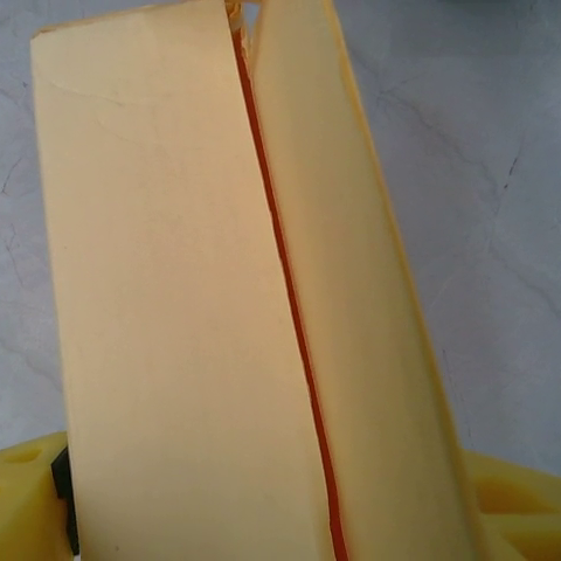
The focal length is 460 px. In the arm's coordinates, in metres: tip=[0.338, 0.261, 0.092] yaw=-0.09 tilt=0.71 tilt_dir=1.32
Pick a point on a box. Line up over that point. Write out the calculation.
Box: at (186, 304)
Where the gripper would land: (222, 455)
Gap right in the picture ≈ -0.008 m
Gap up in the picture ≈ 0.027 m
Picture right, in the arm's axes = (cos(yaw), sin(yaw)) = (cos(-0.09), sin(-0.09)) = (0.996, -0.090)
Picture up, in the arm's axes = (-sin(yaw), cos(yaw)) = (0.090, 0.996)
Move = gap right × picture right + gap up × picture up = -0.008 × (0.996, -0.090) + 0.027 × (0.090, 0.996) = (-0.006, 0.028) m
New position = tip + move = (0.338, 0.261) + (-0.006, 0.028) = (0.332, 0.289) m
Distance to move = √((-0.006)² + 0.028²) = 0.029 m
Already lined up (within 0.02 m)? 0.029 ≥ 0.02, so no
